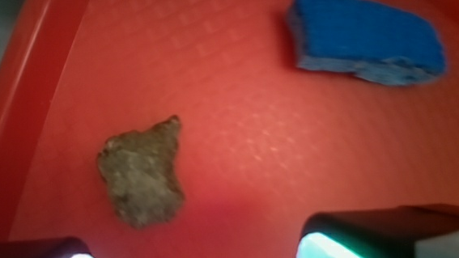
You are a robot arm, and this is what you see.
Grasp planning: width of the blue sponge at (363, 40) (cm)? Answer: That'd be about 3.2 centimeters.
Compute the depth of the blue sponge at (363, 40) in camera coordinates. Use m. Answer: The depth is 0.103 meters.
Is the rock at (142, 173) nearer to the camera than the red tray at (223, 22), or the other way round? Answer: The rock is nearer.
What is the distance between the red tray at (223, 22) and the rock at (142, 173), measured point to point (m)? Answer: I get 0.076 meters.
